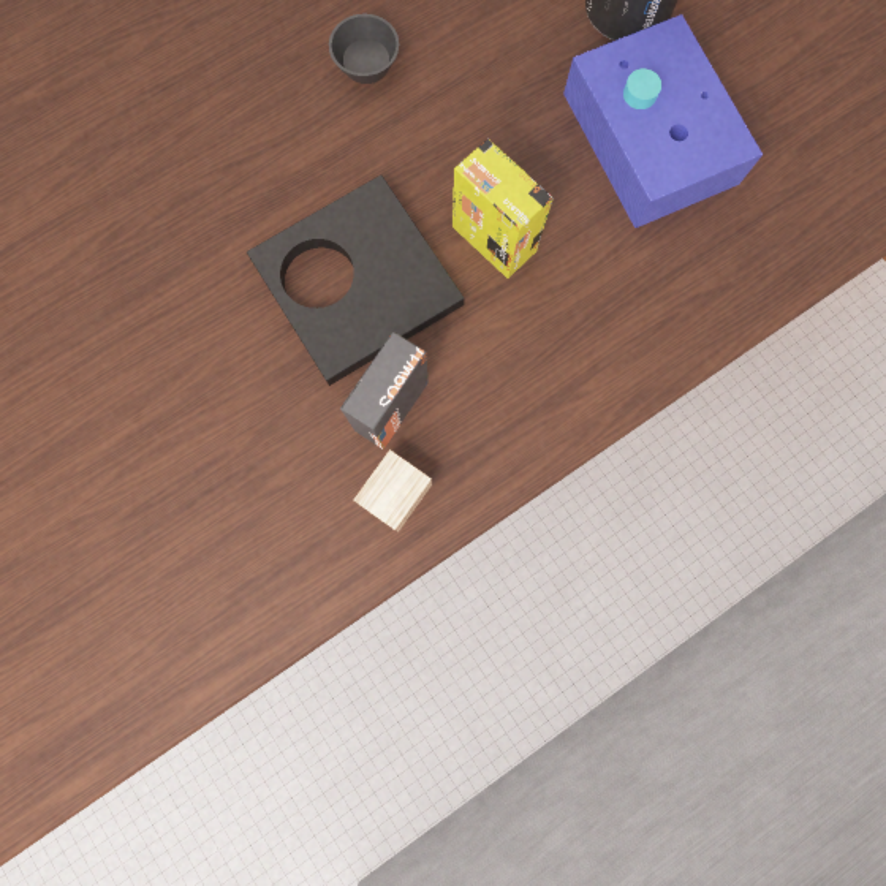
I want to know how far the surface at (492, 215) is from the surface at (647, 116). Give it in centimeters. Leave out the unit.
14.1
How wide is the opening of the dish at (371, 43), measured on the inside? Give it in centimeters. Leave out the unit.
4.7
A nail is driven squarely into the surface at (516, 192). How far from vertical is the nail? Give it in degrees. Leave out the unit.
0
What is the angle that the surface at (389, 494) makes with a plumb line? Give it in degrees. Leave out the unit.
90
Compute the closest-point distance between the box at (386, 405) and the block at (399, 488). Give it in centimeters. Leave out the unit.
0.9
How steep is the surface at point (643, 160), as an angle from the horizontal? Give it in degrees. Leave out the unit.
0
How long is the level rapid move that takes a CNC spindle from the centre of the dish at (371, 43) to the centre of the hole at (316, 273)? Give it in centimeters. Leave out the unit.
17.6
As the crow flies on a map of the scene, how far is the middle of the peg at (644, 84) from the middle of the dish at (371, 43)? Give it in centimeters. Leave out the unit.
20.0
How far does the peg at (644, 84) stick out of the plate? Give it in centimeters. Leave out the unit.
1.0
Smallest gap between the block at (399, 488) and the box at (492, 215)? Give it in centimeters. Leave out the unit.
15.1
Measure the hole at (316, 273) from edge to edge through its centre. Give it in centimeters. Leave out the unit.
5.1
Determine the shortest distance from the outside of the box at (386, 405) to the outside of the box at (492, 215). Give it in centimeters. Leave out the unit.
9.5
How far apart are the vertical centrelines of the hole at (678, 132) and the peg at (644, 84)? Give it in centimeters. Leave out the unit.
3.8
